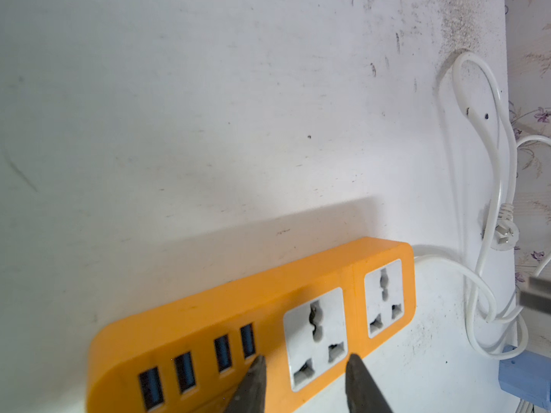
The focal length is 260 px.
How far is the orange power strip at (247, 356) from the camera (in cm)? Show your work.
Real size ≈ 15.3 cm
Opposite edges: (87, 410), (415, 301)
Size in the image = sqrt((415 - 87)^2 + (410 - 301)^2) = 346 px
Distance from the camera = focal length * real size / size in the image = 260 * 15.3 / 346 = 11.5 cm
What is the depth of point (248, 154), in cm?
12.2
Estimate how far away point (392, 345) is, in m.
0.201
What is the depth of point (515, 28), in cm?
39.6
